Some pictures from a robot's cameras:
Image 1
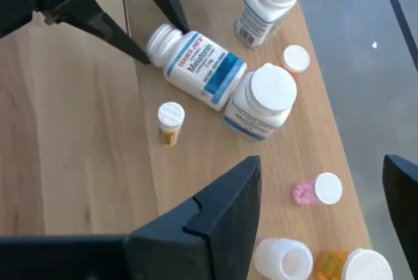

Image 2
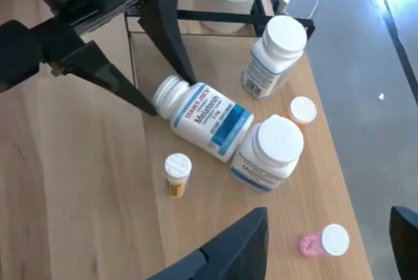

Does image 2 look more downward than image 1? No
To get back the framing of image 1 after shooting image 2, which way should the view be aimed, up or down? Down
